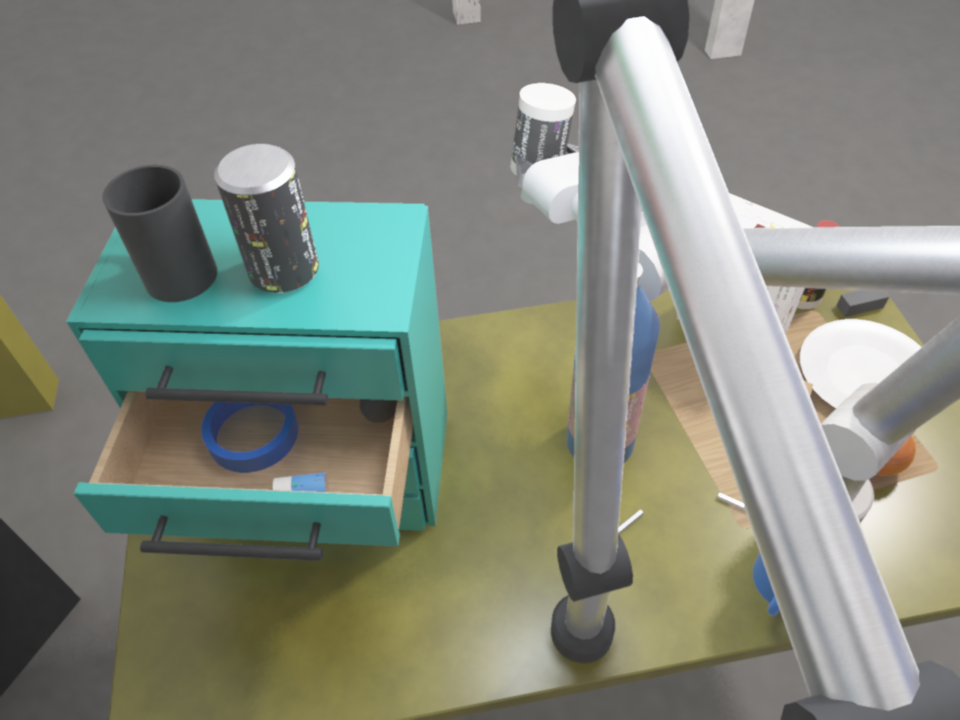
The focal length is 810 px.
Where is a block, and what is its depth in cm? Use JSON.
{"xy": [861, 302], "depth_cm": 116.8}
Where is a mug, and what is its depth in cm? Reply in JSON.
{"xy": [161, 232], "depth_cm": 67.9}
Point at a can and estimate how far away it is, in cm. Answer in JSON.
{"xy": [268, 217], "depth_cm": 67.0}
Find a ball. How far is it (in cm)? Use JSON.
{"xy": [378, 409], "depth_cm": 82.9}
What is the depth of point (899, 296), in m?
2.04
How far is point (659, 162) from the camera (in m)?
0.38
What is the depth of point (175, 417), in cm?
86.9
